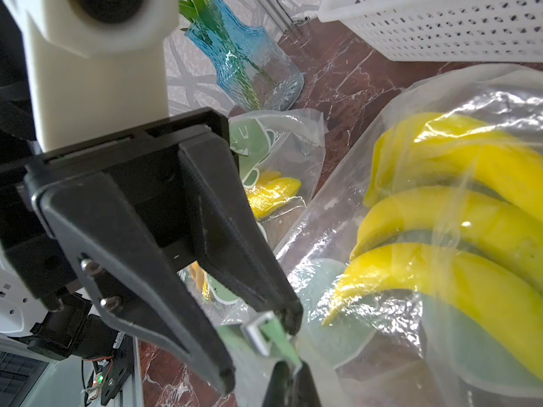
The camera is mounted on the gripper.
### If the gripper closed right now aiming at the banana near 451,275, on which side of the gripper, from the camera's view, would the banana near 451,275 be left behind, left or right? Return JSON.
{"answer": "right"}

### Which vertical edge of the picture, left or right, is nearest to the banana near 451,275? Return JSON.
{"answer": "right"}

